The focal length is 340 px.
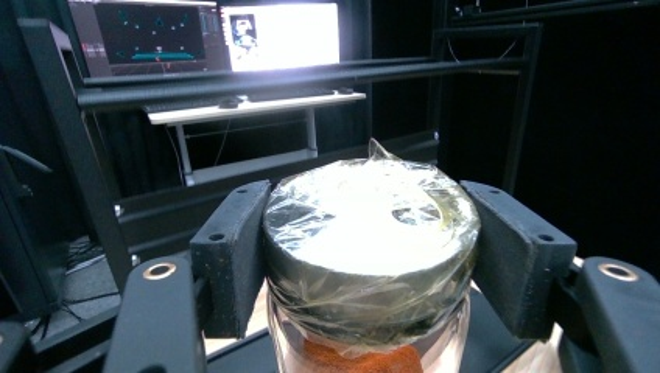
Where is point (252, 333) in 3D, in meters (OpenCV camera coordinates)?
(-0.083, 0.158, 0.363)

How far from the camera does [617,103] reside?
39.60 inches

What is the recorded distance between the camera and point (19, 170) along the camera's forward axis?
1.259 m

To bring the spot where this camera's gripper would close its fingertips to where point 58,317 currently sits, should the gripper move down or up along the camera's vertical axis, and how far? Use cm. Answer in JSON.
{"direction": "down", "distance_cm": 55.7}

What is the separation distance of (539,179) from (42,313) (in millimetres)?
2020

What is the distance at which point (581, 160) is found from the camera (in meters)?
1.124

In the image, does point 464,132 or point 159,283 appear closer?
point 159,283

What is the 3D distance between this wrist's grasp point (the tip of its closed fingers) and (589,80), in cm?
129.1

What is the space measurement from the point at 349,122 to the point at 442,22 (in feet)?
2.607

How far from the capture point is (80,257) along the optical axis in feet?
5.935

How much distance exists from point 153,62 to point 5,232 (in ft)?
3.199

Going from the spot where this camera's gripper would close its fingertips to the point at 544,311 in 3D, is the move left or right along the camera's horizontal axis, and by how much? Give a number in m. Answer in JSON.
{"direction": "right", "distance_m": 0.037}

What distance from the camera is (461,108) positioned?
1.500 metres

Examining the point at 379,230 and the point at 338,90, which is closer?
the point at 379,230

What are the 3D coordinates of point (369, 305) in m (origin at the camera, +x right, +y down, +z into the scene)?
(0.008, 0.024, 0.070)

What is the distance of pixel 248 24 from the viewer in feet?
6.147

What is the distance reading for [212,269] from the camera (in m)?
0.072

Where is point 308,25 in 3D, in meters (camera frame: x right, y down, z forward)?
(-0.123, -0.939, 1.955)

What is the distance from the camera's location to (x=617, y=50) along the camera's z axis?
0.979 meters

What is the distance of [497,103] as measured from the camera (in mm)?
1355

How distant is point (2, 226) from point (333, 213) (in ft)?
5.307

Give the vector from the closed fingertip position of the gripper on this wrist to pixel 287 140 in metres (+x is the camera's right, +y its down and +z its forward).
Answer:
(-0.265, -0.285, 1.900)

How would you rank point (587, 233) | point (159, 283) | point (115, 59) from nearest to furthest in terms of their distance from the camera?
point (159, 283), point (587, 233), point (115, 59)

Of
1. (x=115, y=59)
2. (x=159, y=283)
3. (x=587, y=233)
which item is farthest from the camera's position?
(x=115, y=59)

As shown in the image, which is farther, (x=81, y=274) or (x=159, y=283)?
(x=81, y=274)

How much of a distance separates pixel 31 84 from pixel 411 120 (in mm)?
1829

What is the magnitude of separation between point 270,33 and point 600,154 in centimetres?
166.4
